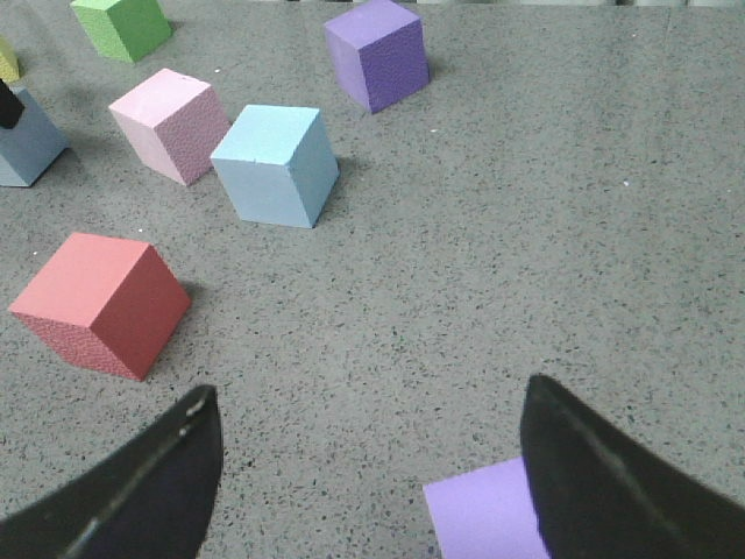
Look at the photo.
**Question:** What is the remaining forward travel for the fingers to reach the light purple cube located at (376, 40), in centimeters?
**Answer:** about 38 cm

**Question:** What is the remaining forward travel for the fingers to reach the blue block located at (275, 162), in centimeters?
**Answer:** about 27 cm

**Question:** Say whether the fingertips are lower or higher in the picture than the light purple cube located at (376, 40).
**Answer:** lower

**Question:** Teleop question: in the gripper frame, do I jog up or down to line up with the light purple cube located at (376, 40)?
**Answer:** up

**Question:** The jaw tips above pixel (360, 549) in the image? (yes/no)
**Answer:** yes

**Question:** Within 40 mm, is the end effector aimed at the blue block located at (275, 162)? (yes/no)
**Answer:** no

